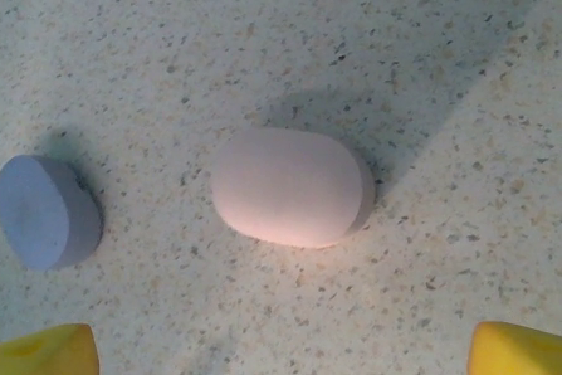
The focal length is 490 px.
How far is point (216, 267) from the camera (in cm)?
21.0
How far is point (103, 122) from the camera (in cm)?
24.5
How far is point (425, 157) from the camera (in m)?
0.18
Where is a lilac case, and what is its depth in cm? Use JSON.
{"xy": [47, 210], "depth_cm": 22.1}
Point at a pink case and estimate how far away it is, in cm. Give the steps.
Location: (292, 186)
Edges: (284, 244), (301, 131)
Size in the image = sqrt((301 - 284)^2 + (244 - 131)^2) = 114 px
True size ≈ 4.0 cm
Distance = focal length * true size / size in the image = 490 * 4.0 / 114 = 17.2 cm
